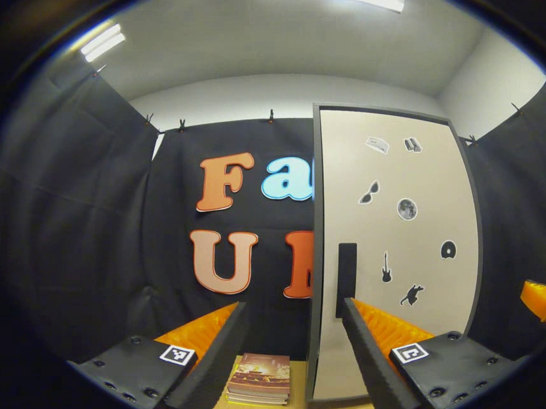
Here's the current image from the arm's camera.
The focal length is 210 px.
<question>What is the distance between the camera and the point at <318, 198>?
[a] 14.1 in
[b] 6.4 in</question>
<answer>a</answer>
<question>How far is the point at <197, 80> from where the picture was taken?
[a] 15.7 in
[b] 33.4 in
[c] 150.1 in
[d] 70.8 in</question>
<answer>d</answer>
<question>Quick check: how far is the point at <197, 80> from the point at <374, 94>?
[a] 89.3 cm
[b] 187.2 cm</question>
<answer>b</answer>
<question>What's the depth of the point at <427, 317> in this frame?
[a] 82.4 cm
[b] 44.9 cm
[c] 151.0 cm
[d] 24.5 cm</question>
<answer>d</answer>
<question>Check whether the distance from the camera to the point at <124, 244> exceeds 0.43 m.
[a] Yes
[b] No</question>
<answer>a</answer>
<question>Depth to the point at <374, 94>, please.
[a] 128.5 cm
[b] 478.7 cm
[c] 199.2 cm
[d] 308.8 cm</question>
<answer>a</answer>
